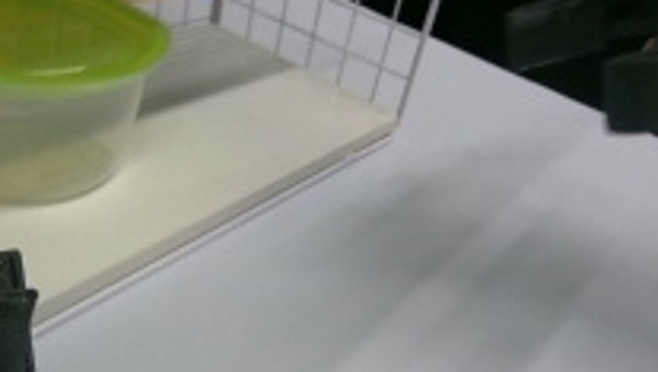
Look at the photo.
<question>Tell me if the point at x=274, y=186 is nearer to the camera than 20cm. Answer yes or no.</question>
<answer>no</answer>
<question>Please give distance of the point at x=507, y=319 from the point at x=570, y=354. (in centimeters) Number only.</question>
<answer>3.1</answer>
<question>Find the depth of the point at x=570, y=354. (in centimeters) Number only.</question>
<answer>29.9</answer>
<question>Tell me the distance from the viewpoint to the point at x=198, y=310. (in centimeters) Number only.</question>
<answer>26.7</answer>
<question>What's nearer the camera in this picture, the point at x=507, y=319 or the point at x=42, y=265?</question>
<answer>point at x=42, y=265</answer>
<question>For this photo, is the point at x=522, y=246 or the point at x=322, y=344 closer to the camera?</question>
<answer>point at x=322, y=344</answer>
